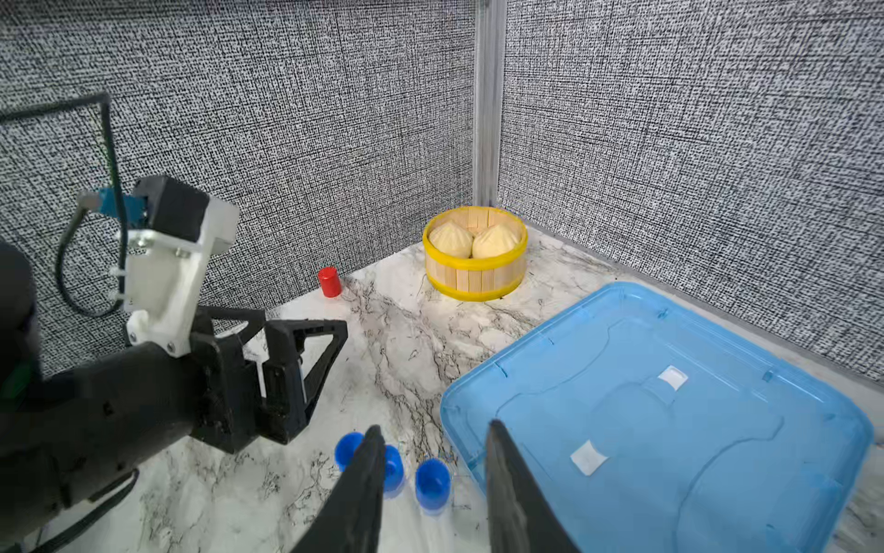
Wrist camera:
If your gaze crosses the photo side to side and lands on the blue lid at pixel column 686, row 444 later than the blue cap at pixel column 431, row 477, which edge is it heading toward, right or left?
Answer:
right
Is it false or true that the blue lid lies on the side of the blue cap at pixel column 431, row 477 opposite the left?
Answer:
true
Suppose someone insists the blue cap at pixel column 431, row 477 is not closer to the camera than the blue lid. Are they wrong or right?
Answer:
wrong
